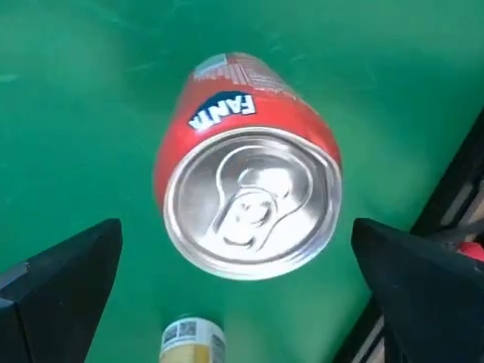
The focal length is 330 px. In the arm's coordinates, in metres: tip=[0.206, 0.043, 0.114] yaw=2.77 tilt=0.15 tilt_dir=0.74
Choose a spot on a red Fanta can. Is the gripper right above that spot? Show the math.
Red Fanta can: pixel (248, 206)
Going straight down, the gripper lands at: (245, 237)
Offset right in the image ~ 0.001 m
Offset up in the image ~ 0.012 m
Image right, in the arm's axes = (cos(yaw), sin(yaw)) = (cos(2.77), sin(2.77)) = (-0.932, 0.363)
Image up, in the arm's axes = (-sin(yaw), cos(yaw)) = (-0.363, -0.932)
Move = offset right * image right + offset up * image up = 0.001 * (-0.932, 0.363) + 0.012 * (-0.363, -0.932) = (-0.005, -0.011) m
Target = tip + move = (0.206, 0.043) + (-0.005, -0.011) = (0.201, 0.032) m
Length of the move = sqrt((-0.005)**2 + (-0.011)**2) = 0.012 m
Lined up (within 0.02 m)? 0.012 < 0.02, so yes
